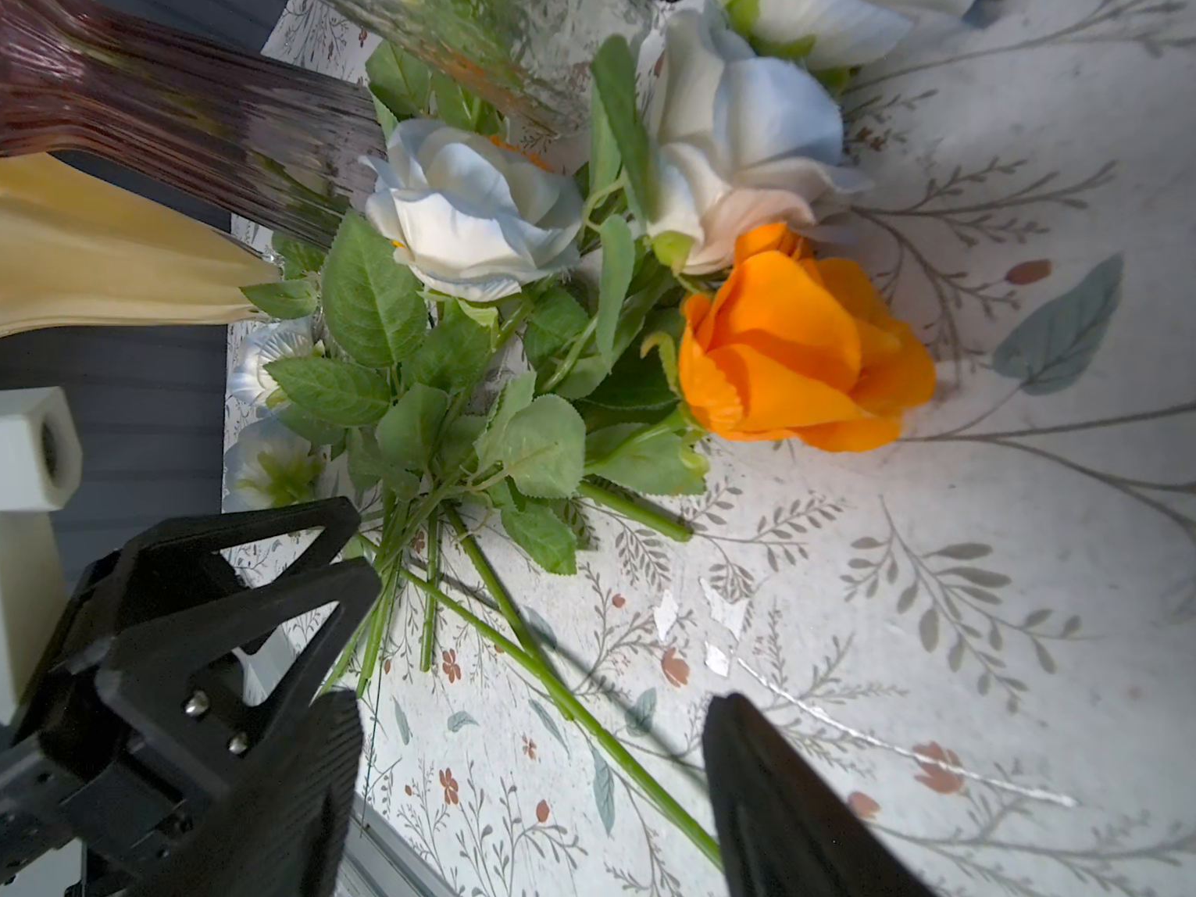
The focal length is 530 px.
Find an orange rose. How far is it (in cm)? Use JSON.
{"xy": [801, 359], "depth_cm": 12.8}
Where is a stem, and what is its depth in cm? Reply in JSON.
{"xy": [602, 496], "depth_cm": 22.6}
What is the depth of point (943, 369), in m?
0.147
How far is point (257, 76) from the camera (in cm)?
27.7
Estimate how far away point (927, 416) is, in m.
0.149
